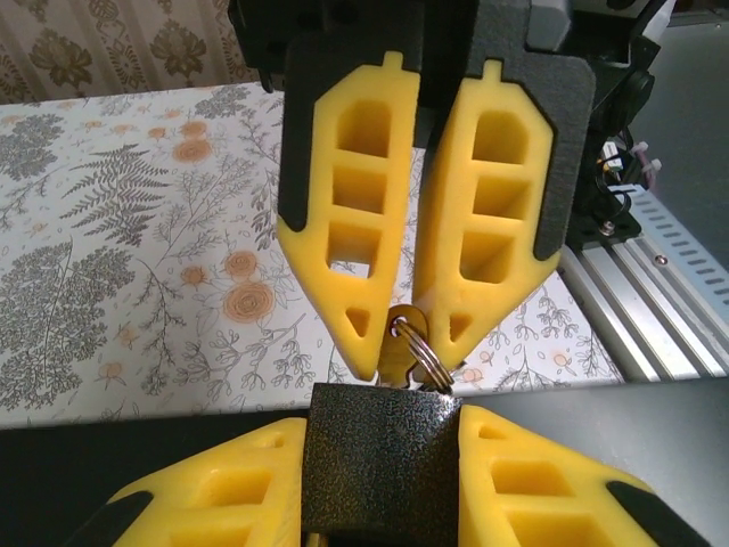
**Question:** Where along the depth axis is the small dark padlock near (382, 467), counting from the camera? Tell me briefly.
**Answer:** Estimated at 8.3 cm.

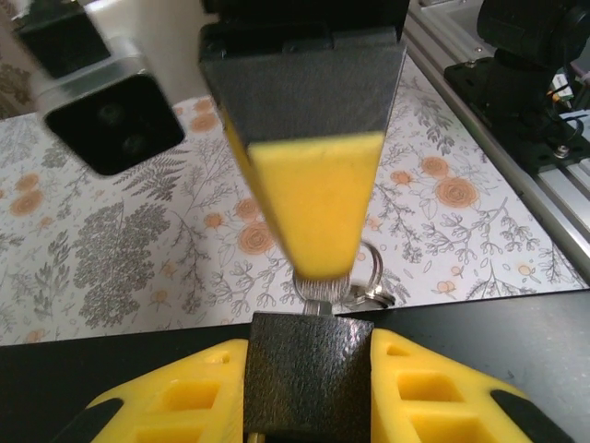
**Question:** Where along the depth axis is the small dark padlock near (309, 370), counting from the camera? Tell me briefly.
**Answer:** Estimated at 8.3 cm.

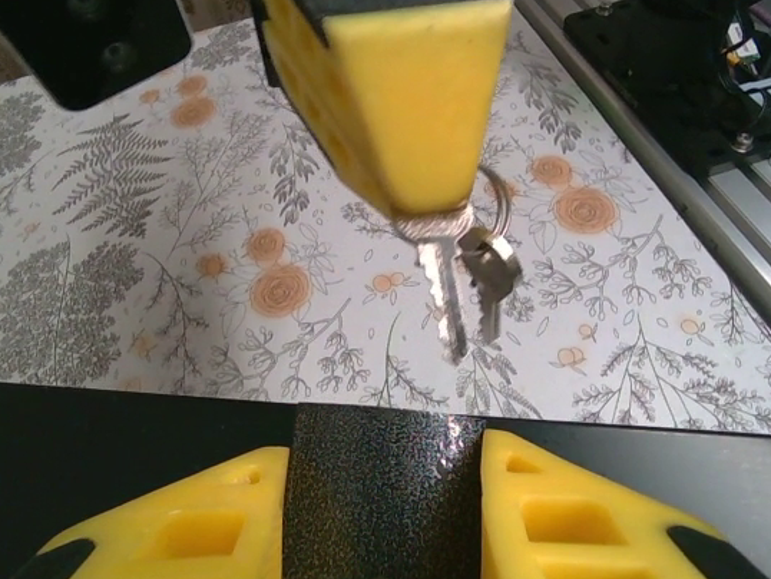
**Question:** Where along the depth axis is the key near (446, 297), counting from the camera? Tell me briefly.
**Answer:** Estimated at 10.1 cm.

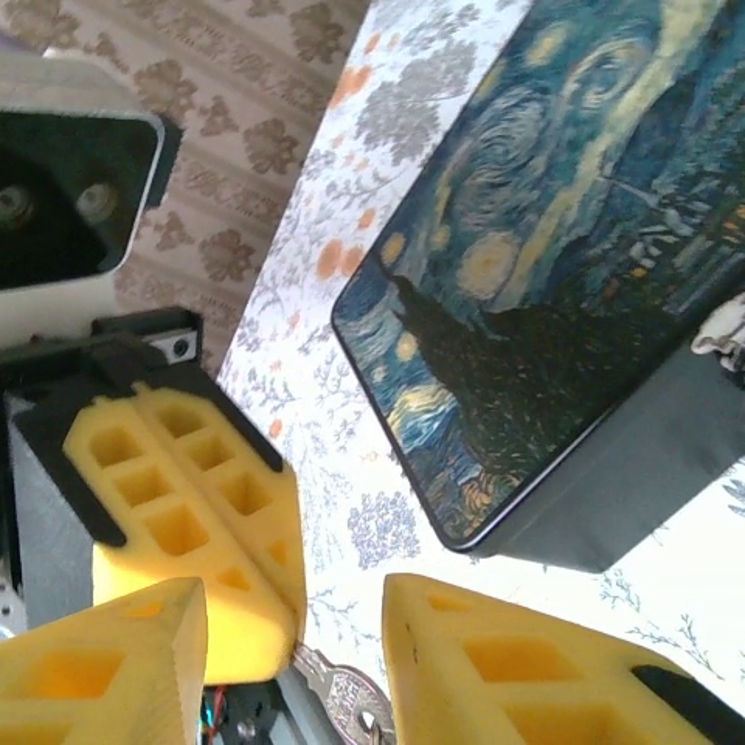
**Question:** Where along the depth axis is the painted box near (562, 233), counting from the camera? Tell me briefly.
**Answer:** Estimated at 22.6 cm.

